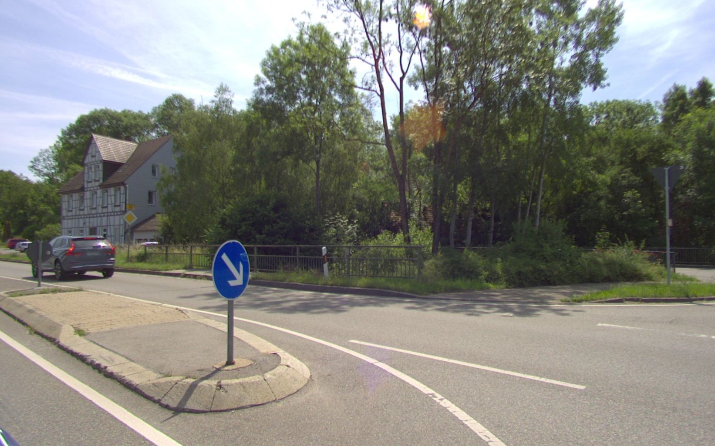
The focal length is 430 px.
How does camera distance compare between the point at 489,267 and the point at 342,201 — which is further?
the point at 342,201

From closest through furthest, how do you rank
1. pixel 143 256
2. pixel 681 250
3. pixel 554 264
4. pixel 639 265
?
1. pixel 554 264
2. pixel 639 265
3. pixel 143 256
4. pixel 681 250

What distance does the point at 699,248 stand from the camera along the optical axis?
30696mm

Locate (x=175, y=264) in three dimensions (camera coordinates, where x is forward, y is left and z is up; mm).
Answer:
(19363, 8182, -1841)

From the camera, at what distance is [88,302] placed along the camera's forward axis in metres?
8.76

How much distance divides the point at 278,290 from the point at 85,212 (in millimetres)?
50026

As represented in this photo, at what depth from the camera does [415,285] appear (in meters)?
11.5

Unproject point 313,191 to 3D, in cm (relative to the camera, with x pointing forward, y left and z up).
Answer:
(3000, 305, 213)

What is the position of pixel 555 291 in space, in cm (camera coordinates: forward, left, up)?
(1243, -562, -191)

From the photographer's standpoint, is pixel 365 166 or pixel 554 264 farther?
pixel 365 166

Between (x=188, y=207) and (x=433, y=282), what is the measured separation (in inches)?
1026

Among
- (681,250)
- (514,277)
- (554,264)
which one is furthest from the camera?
(681,250)

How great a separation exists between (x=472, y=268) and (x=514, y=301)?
451cm

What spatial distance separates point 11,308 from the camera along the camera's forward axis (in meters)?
8.87

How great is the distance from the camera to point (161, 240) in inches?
1687

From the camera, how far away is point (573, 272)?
1578 cm

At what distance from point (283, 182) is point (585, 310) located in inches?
996

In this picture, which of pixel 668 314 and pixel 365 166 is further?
pixel 365 166

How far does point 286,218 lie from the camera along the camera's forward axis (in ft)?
73.7

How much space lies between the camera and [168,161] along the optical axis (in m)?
51.0

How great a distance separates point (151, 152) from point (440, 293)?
48.6 metres

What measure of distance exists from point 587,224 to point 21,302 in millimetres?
31692

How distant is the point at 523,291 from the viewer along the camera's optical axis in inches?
497
